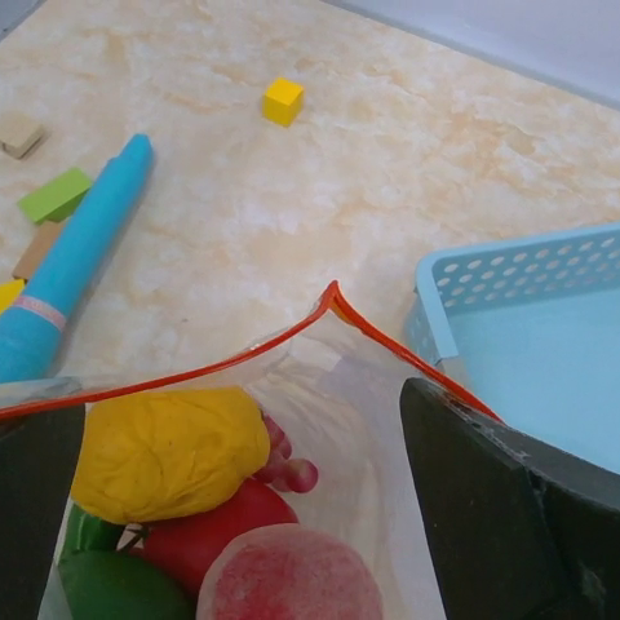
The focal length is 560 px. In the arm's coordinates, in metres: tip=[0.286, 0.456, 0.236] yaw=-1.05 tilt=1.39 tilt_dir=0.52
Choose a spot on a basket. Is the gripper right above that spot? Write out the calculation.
Basket: at (616, 330)
Spot straight below the gripper: (245, 493)
Gap right in the image: about 0.262 m
Gap up in the image: about 0.130 m
Image right, in the arm's axes = (cos(yaw), sin(yaw)) = (cos(-1.05), sin(-1.05)) = (0.498, -0.867)
Image up, in the arm's axes = (-sin(yaw), cos(yaw)) = (0.867, 0.498)
Move = gap right * image right + gap up * image up = 0.262 * (0.498, -0.867) + 0.130 * (0.867, 0.498) = (0.243, -0.162) m
Goal = tip + move = (0.286, 0.456) + (0.243, -0.162) = (0.529, 0.294) m
Distance to move = sqrt(0.243^2 + (-0.162)^2) = 0.292 m
Lined up (within 0.02 m)? 0.292 >= 0.02, so no
